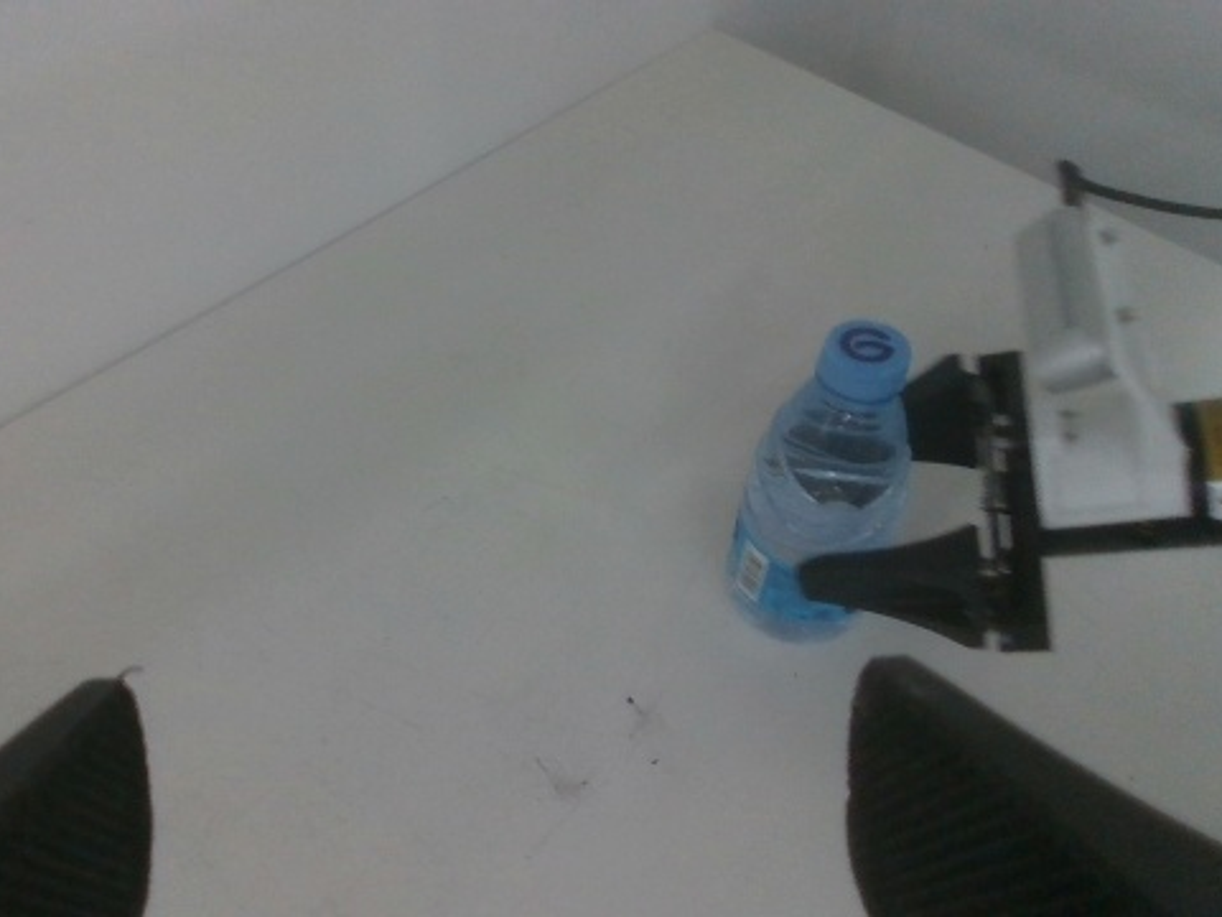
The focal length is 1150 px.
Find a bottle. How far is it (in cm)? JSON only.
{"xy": [823, 500], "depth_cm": 45.0}
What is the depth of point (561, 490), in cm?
60.4
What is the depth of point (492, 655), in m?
0.541
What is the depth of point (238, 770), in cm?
51.2
